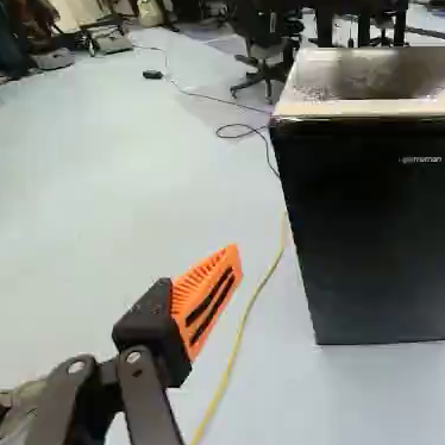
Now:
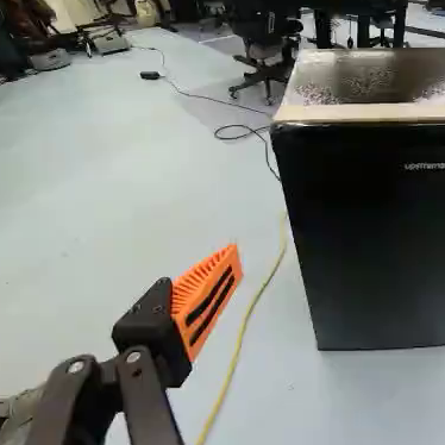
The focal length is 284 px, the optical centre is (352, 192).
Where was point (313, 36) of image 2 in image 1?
[314, 36]
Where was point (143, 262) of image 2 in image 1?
[145, 258]
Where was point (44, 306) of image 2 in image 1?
[48, 300]
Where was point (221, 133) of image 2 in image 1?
[223, 132]
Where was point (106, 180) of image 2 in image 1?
[109, 177]
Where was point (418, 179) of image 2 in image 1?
[415, 173]
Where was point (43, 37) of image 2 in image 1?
[47, 37]
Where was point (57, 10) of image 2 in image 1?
[61, 9]
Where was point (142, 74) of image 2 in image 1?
[144, 73]
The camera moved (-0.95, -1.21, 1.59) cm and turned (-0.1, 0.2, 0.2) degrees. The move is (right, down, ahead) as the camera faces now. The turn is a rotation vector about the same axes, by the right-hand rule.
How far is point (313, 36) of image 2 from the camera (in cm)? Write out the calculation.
Match in image 1: (314, 36)
Lens distortion: small
With the camera's turn undone = (314, 36) rotated by (0.1, -0.2, -0.2) degrees = (312, 35)
Shift in x = 312 - 313 = -1 px, too small to triangulate
Depth by eye: about 376.1 cm
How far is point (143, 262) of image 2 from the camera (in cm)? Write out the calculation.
Match in image 1: (145, 258)
Lens distortion: small
With the camera's turn undone = (145, 258) rotated by (0.1, -0.2, -0.2) degrees = (144, 258)
Shift in y = 258 - 262 = -4 px, too small to triangulate
Depth by eye: about 119.9 cm
